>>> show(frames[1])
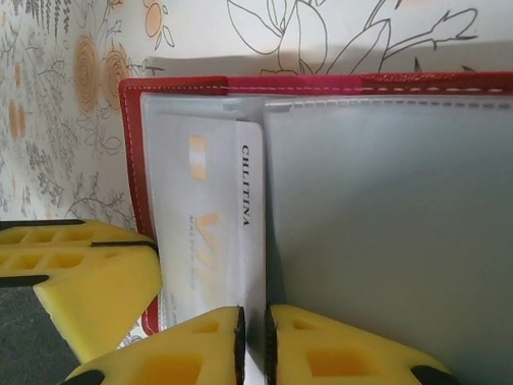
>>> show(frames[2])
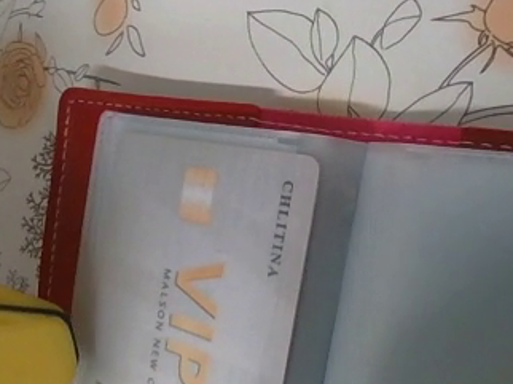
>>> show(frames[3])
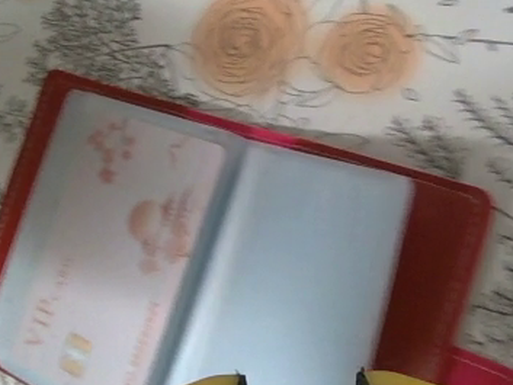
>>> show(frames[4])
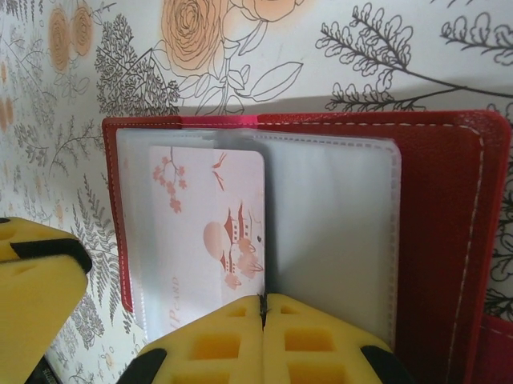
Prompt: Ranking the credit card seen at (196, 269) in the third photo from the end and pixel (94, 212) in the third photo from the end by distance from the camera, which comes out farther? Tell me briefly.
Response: Pixel (94, 212) in the third photo from the end is further away.

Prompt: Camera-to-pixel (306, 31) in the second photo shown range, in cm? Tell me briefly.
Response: Maybe 13.0 cm.

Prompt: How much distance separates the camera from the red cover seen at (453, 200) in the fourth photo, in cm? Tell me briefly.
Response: That's 6.2 cm.

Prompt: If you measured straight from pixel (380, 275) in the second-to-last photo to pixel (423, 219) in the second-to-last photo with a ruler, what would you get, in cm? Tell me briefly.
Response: Roughly 2.1 cm.

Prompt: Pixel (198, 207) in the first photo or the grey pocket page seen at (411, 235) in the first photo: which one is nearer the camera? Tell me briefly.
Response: The closer one is the grey pocket page seen at (411, 235) in the first photo.

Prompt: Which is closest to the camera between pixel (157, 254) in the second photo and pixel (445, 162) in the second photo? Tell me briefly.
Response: Pixel (445, 162) in the second photo is in front.

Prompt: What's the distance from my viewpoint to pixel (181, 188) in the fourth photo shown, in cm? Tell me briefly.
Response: Roughly 10.7 cm from the viewpoint.

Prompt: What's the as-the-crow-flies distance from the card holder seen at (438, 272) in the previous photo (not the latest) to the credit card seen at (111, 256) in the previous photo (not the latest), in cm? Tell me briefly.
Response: Estimated: 10.0 cm.

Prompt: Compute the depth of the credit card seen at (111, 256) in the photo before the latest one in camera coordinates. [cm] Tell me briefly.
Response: I'd estimate 18.2 cm.

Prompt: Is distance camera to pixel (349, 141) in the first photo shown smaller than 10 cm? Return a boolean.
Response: True

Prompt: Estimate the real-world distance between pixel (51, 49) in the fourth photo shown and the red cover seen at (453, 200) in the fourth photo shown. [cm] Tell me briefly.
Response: 26.4 cm or so.

